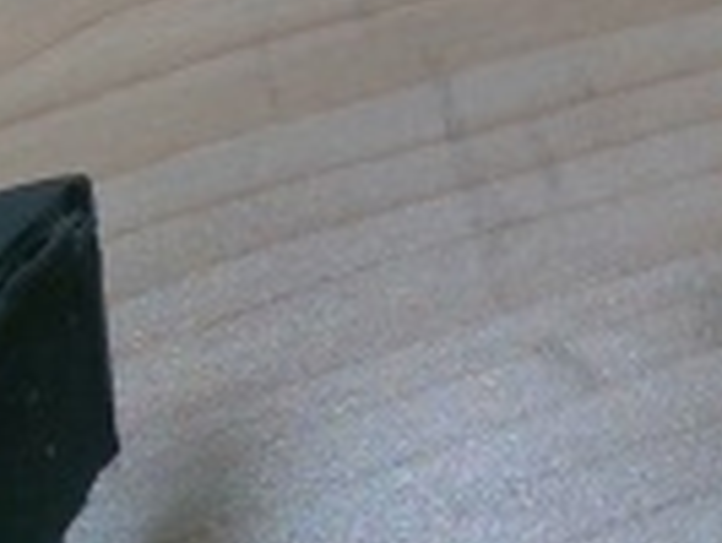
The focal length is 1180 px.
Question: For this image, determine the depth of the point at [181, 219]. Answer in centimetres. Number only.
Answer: 13

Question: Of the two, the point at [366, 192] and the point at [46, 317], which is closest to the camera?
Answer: point at [46, 317]

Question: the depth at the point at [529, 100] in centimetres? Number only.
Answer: 13

